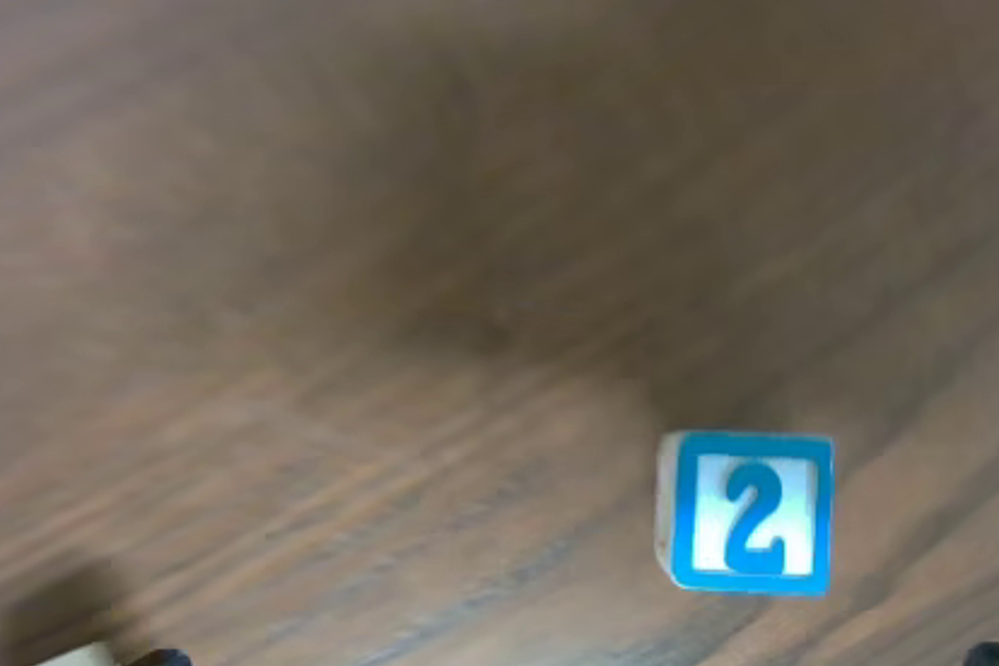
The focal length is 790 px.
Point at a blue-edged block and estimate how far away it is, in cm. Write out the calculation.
Position in the image: (744, 491)
Endpoints: (742, 591), (747, 432)
Size in the image = √((747 - 742)² + (591 - 432)²) = 159 px
Actual size ≈ 3.0 cm
Distance = focal length × actual size / size in the image = 790 × 3.0 / 159 = 14.9 cm
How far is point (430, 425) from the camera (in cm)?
18.0
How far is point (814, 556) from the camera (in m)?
0.15
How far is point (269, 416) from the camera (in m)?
0.18
